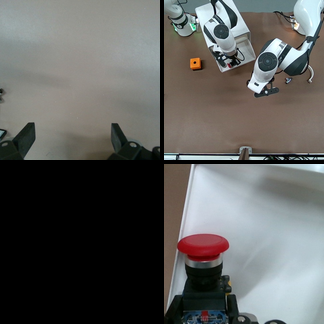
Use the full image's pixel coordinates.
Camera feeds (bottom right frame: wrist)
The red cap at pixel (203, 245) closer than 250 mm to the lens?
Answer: Yes.
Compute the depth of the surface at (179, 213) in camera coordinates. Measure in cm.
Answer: 28.6 cm.
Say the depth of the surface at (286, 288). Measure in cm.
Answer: 20.4 cm.
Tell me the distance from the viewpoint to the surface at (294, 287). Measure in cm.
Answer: 20.4 cm.
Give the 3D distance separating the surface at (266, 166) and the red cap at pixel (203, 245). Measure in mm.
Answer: 66 mm.
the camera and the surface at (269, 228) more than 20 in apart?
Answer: No.
